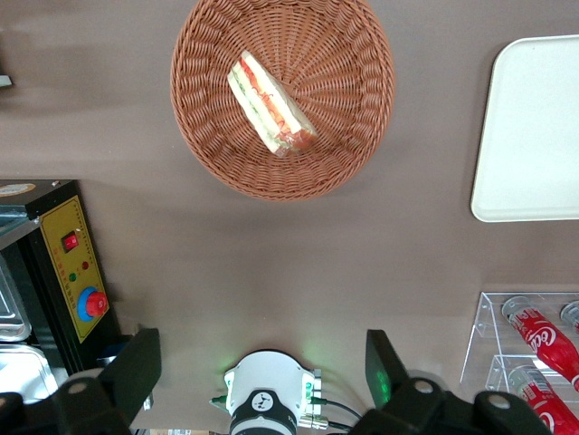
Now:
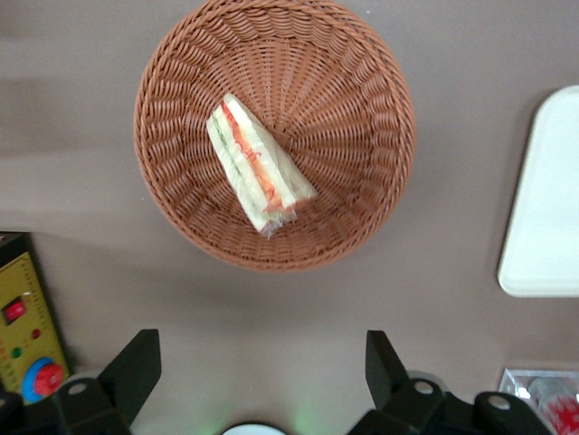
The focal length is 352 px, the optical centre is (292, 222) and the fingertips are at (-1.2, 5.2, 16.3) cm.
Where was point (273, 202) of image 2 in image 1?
[284, 130]
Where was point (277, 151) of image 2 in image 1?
[285, 96]
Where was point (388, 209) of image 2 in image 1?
[375, 143]
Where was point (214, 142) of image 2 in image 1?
[234, 90]
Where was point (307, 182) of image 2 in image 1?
[310, 123]
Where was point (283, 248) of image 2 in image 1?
[291, 182]
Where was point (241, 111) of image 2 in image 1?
[256, 63]
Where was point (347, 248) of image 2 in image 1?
[343, 178]
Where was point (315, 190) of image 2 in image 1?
[316, 132]
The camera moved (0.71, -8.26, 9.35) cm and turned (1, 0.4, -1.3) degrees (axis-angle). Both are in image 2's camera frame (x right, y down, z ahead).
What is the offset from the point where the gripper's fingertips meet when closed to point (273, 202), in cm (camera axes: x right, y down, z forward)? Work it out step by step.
In image 1: (284, 130)
Lens distortion: small
With the camera's turn undone = (284, 130) rotated by (-1, -0.4, 1.3) degrees = (284, 136)
Parallax in y = 136 - 202 = -66 px
Pixels from centre = 136 - 222 = -86 px
Depth = (focal length · move down - pixels from centre · move ahead) / parallax = (352 · (-8.26) - (-86) · 9.35) / (-66) = (-2907.52 - (-804.1)) / (-66) = -2103.42 / (-66) = 31.9 cm
Right of the camera = (x - centre x) · depth / focal length = (273 - 292) · 31.9 / 352 = -1.7 cm
Down from the camera = (y - centre y) · depth / focal length = (202 - 222) · 31.9 / 352 = -1.8 cm
From the fingertips = (right, down, depth) - fingertips = (-1.7, -1.8, 31.9) - (-1.2, 5.2, 16.3) = (-0.5, -7.0, 15.6) cm
If I closed now, would that point be between the fingertips? no
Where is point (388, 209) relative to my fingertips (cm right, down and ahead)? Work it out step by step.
In image 1: (375, 143)
Lens distortion: small
With the camera's turn undone = (375, 143) rotated by (-1, -0.4, 1.3) degrees = (374, 151)
Parallax in y = 151 - 209 = -58 px
Pixels from centre = 151 - 222 = -71 px
Depth = (focal length · move down - pixels from centre · move ahead) / parallax = (352 · (-8.26) - (-71) · 9.35) / (-58) = (-2907.52 - (-663.85)) / (-58) = -2243.67 / (-58) = 38.7 cm
Right of the camera = (x - centre x) · depth / focal length = (388 - 292) · 38.7 / 352 = 10.6 cm
Down from the camera = (y - centre y) · depth / focal length = (209 - 222) · 38.7 / 352 = -1.4 cm
From the fingertips = (right, down, depth) - fingertips = (10.6, -1.4, 38.7) - (-1.2, 5.2, 16.3) = (11.8, -6.6, 22.4) cm
If I closed now, would that point be between the fingertips? no
